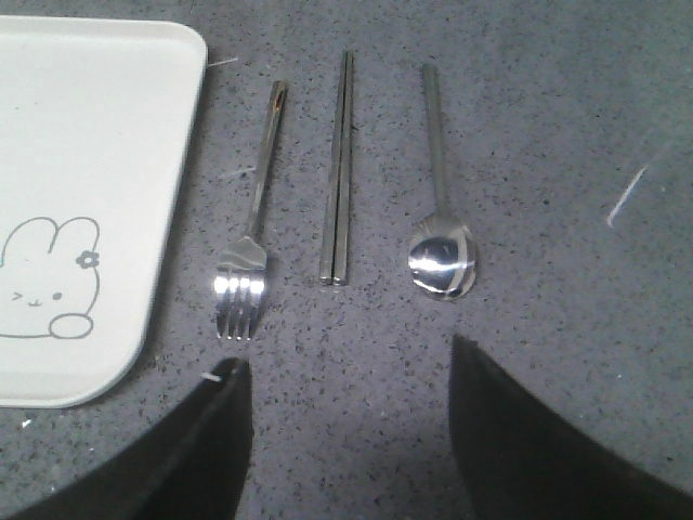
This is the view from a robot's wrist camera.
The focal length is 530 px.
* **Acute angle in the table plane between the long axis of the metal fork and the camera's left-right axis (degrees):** 89
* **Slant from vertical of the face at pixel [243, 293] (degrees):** 81
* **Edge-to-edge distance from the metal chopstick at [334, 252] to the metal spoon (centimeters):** 3.3
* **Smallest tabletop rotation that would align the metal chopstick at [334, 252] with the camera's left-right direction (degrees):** 88
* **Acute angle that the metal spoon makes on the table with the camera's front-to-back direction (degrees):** 4
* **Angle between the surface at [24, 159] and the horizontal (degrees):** 0
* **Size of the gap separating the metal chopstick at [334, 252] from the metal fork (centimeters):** 2.7
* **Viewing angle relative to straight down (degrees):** 31
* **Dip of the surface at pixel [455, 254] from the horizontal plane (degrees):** 3
